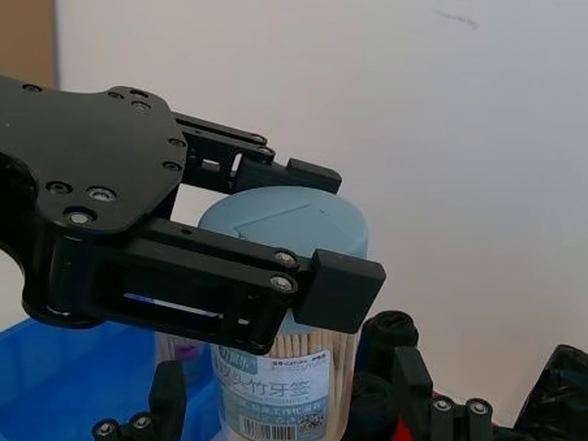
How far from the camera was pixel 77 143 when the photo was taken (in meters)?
0.118

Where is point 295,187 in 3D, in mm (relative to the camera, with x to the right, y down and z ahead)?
(1, -10, 164)

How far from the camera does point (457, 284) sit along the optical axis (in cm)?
48.9

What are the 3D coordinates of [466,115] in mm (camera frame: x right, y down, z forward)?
(145, -89, 434)

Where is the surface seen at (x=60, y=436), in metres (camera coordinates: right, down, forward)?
(-0.191, 0.176, 0.413)

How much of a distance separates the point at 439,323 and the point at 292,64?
0.979ft

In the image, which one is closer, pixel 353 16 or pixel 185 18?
pixel 353 16

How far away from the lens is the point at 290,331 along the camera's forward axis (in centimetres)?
13.6

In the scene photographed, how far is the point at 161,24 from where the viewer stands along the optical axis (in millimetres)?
596

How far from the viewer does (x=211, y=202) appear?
2.110 feet

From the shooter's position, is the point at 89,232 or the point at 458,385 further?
the point at 458,385

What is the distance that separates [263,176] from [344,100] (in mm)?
349

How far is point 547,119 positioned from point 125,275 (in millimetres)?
385

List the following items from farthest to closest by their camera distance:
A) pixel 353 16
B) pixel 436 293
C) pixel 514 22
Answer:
pixel 436 293 > pixel 353 16 > pixel 514 22

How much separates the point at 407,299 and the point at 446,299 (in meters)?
0.042

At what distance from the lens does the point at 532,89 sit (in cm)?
39.8

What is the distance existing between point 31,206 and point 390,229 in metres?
0.438

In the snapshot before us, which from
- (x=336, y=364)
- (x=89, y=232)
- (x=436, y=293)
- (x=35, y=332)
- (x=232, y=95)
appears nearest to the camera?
(x=89, y=232)

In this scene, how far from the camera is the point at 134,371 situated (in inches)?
19.05

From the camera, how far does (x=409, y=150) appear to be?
0.474 meters

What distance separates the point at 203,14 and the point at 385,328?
15.80 inches

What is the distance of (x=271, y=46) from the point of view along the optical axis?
0.522 meters

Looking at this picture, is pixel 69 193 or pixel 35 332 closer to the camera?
pixel 69 193
